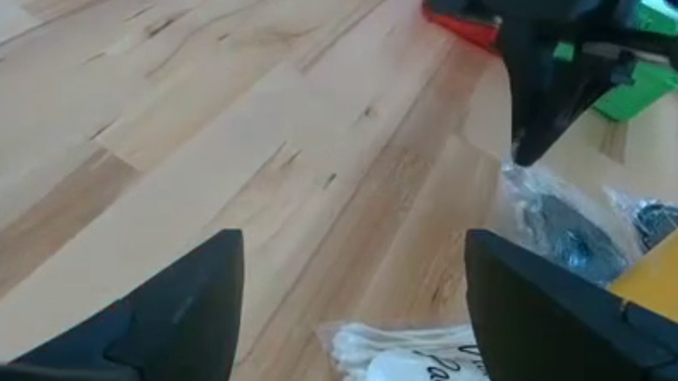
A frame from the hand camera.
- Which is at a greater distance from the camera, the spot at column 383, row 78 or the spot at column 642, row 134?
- the spot at column 642, row 134
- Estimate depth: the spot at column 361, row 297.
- roughly 0.292 m
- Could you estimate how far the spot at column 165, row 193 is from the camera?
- roughly 0.293 m
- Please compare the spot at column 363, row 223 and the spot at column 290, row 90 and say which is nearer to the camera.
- the spot at column 363, row 223
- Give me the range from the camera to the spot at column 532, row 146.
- roughly 0.340 m
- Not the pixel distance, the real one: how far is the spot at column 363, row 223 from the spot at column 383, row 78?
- roughly 0.150 m
